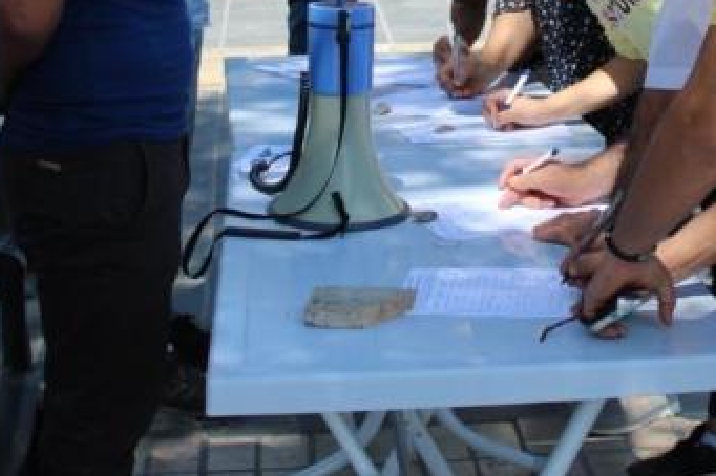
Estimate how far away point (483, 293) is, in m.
2.527
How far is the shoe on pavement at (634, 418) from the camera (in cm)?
393.6
